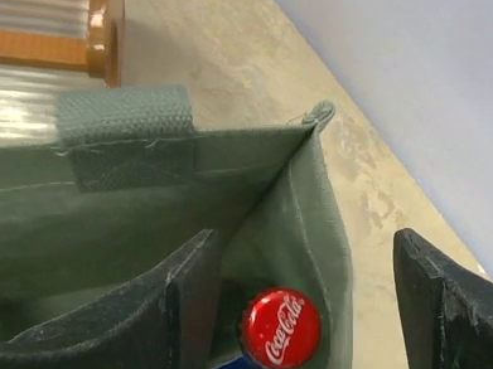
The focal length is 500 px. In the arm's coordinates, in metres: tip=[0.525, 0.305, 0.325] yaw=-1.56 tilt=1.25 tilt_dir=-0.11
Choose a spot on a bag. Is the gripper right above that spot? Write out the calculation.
Bag: at (20, 234)
Going straight down, the gripper lands at: (239, 284)
Error right in the image ~ -0.094 m
Error up in the image ~ 0.012 m
Image right, in the arm's axes = (cos(yaw), sin(yaw)) = (cos(-1.56), sin(-1.56)) = (0.011, -1.000)
Image up, in the arm's axes = (-sin(yaw), cos(yaw)) = (1.000, 0.011)
Move = error right * image right + error up * image up = -0.094 * (0.011, -1.000) + 0.012 * (1.000, 0.011) = (0.011, 0.094) m
New position = tip + move = (0.525, 0.305) + (0.011, 0.094) = (0.536, 0.399) m
Length of the move = sqrt(0.011**2 + 0.094**2) = 0.095 m
Lined up (within 0.02 m)? 0.095 >= 0.02, so no
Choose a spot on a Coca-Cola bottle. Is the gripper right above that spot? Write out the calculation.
Coca-Cola bottle: at (267, 335)
Going straight down, the gripper lands at: (239, 284)
Error right in the image ~ -0.005 m (as if seen from straight overhead; perspective puts the point's pixel right of the landing spot)
Error up in the image ~ -0.027 m
Image right, in the arm's axes = (cos(yaw), sin(yaw)) = (cos(-1.56), sin(-1.56)) = (0.011, -1.000)
Image up, in the arm's axes = (-sin(yaw), cos(yaw)) = (1.000, 0.011)
Move = error right * image right + error up * image up = -0.005 * (0.011, -1.000) + (-0.027) * (1.000, 0.011) = (-0.027, 0.005) m
New position = tip + move = (0.525, 0.305) + (-0.027, 0.005) = (0.498, 0.310) m
Length of the move = sqrt((-0.027)**2 + 0.005**2) = 0.027 m
Lined up (within 0.02 m)? 0.027 >= 0.02, so no
